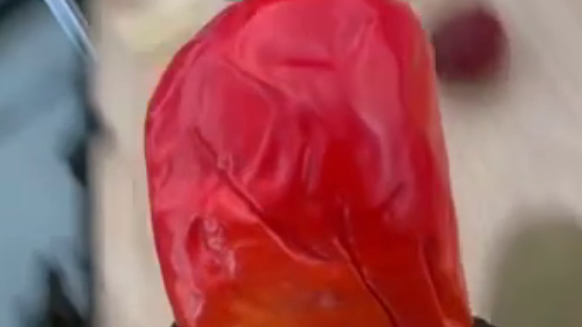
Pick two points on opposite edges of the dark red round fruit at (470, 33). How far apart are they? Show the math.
Real span ~ 3.9 cm
Endpoints: (470, 6), (470, 80)
Span in the image = 80 - 6 = 74 px
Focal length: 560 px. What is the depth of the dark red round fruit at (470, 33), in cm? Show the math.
Distance from the camera = focal length * real span / span in the image = 560 * 3.9 / 74 = 29.5 cm
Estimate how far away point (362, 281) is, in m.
0.082
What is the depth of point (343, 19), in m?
0.081
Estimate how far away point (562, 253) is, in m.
0.232
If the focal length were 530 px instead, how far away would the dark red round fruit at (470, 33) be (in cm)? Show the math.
Distance from the camera = focal length * real span / span in the image = 530 * 3.9 / 74 = 27.9 cm
